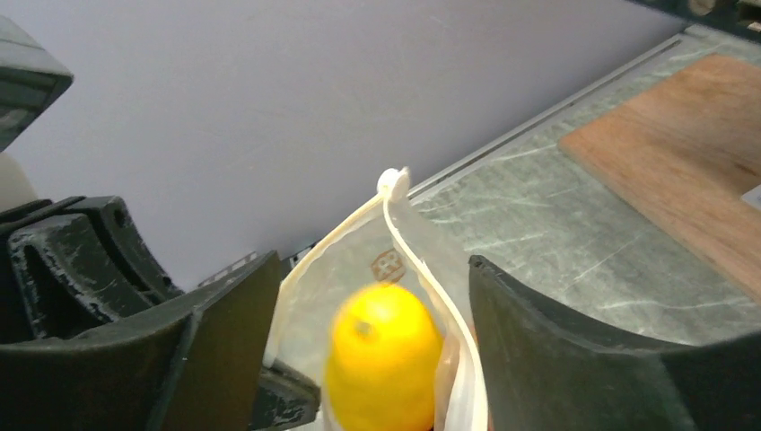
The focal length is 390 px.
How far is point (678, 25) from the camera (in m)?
0.56
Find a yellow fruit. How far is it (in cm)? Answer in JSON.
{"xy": [387, 341], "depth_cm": 16.0}
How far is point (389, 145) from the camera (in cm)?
51.1
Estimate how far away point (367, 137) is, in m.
0.49
